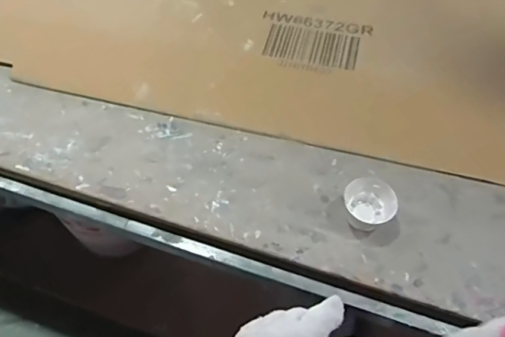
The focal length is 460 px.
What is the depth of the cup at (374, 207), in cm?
61.1
